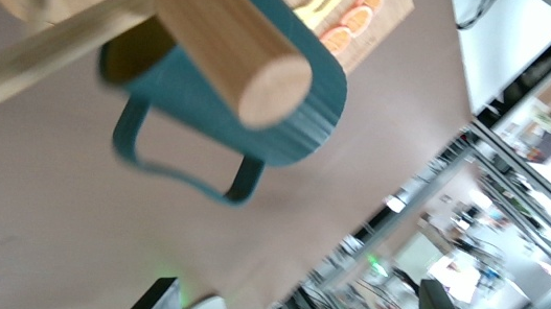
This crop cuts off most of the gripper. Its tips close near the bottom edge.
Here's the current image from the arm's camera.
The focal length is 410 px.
1. How far away along the pointing direction is the cup at 301,119 from the gripper fingertips (cm)?
roughly 3 cm
2. How far is the cup at 301,119 displaced vertically from the end effector's aim, in the end effector frame (cm)?
up by 7 cm
3. How much should the end effector move right or left, up or down, and forward or back to get to the post at 197,10 (cm)?
left by 2 cm, up by 10 cm, back by 5 cm
